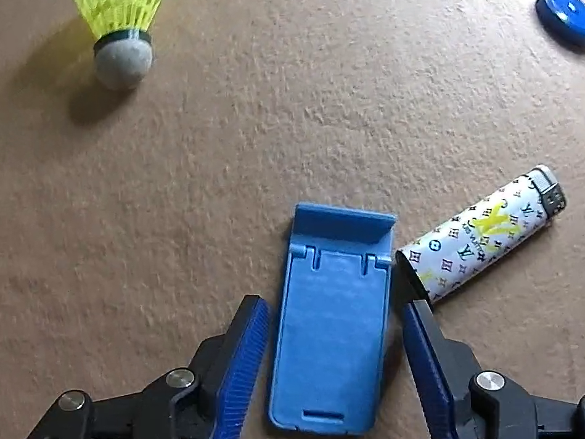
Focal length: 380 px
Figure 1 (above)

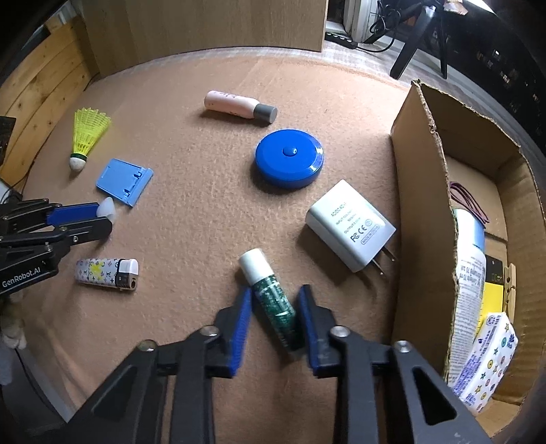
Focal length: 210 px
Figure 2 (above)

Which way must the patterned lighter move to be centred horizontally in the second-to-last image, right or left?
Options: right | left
left
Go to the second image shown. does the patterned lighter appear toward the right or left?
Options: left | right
left
